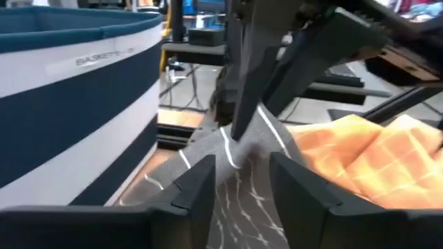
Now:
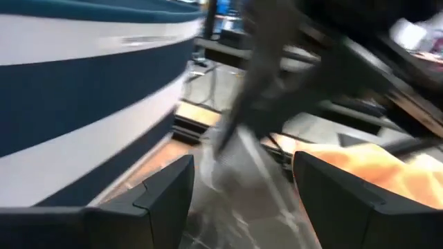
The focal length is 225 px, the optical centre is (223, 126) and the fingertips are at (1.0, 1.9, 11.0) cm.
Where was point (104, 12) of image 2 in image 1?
[50, 37]
